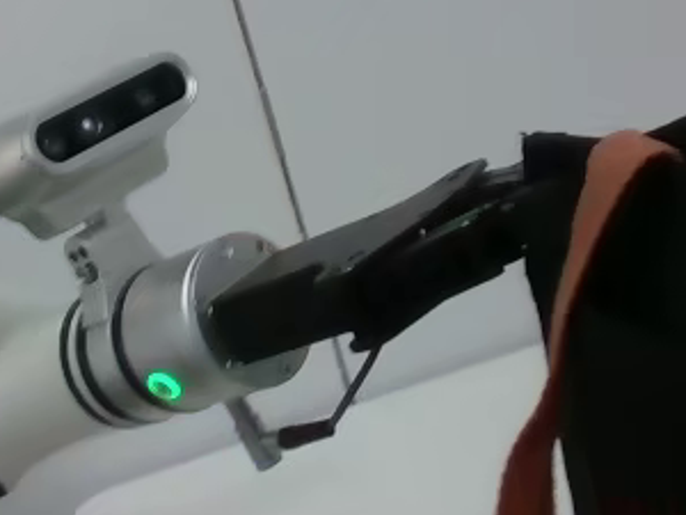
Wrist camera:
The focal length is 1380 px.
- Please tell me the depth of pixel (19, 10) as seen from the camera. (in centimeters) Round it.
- ~88 centimeters
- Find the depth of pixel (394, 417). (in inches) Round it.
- ~36 inches
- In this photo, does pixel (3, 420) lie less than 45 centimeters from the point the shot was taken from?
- no
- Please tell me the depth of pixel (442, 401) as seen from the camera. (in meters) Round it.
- ~0.93 meters
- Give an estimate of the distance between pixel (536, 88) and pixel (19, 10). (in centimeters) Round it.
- ~35 centimeters
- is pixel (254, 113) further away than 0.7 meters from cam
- yes
